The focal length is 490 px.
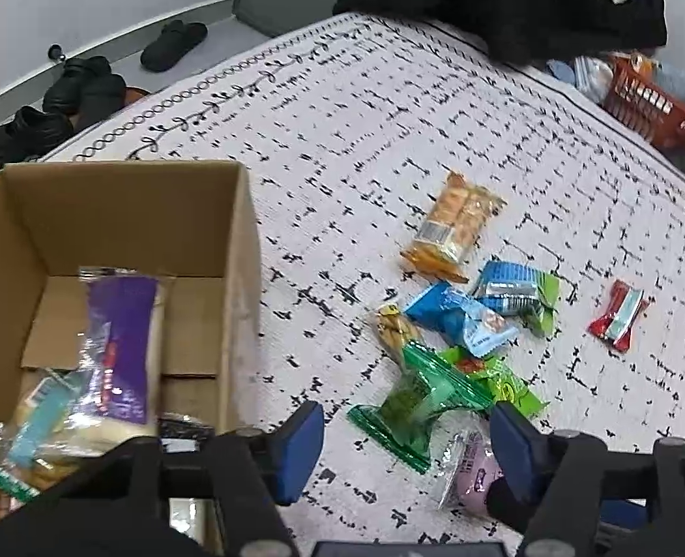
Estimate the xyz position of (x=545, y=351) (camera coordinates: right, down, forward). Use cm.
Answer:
(13.7, 4.9, 30.6)

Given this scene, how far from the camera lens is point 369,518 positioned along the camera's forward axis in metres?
0.23

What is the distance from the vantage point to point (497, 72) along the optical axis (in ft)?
1.70

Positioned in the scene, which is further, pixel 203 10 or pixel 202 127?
pixel 203 10

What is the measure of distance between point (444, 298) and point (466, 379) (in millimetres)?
68

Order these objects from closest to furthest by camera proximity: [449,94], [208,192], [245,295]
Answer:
[245,295] → [208,192] → [449,94]

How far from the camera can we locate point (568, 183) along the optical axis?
16.54 inches

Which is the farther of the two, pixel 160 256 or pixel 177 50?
pixel 177 50

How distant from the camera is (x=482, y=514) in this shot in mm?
227

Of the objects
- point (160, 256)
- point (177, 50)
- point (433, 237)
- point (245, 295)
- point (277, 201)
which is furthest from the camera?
point (177, 50)

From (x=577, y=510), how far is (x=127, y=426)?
0.627 feet

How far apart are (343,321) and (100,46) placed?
1.34 metres

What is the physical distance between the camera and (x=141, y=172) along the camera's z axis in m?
0.24

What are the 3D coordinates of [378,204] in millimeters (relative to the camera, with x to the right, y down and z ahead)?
(28, -58, 373)

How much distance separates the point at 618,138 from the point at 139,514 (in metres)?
0.59

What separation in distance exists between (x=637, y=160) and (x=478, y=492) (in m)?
0.44

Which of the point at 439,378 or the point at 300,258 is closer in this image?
the point at 439,378

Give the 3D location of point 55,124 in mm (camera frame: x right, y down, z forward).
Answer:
(-703, -368, 976)

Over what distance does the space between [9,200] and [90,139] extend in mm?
152

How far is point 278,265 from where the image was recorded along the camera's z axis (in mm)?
325

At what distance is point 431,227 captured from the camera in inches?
13.14

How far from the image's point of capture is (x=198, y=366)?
0.27 meters

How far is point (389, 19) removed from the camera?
1.825 ft
